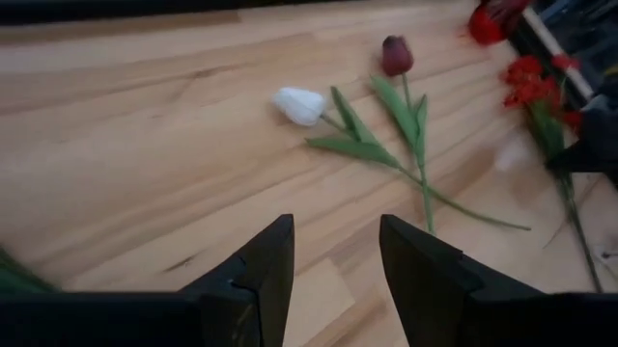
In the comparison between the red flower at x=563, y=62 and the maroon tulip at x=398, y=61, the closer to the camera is the maroon tulip.
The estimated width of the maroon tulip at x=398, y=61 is 3.3 centimetres.
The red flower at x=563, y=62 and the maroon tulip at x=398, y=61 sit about 42.0 centimetres from each other.
